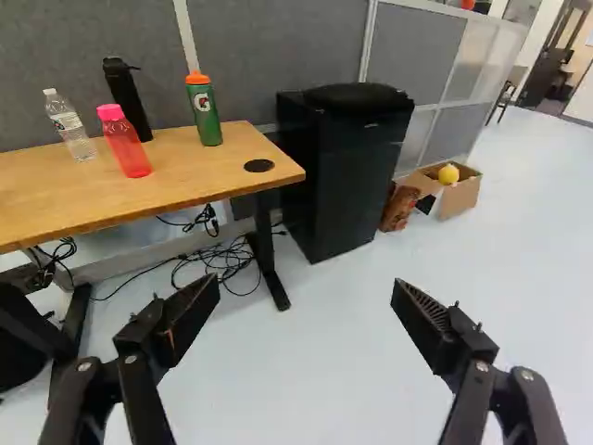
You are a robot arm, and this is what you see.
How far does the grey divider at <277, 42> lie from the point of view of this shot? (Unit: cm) I'd say 94.1 cm.
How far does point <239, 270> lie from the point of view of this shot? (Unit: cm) I'd say 121.7 cm.
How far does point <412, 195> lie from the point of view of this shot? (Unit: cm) I'd say 137.8 cm.
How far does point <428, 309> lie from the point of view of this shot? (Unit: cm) I'd say 14.0 cm.
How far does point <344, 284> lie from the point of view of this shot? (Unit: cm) I'd say 116.9 cm.
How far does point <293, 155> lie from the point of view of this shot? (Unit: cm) I'd say 107.7 cm.
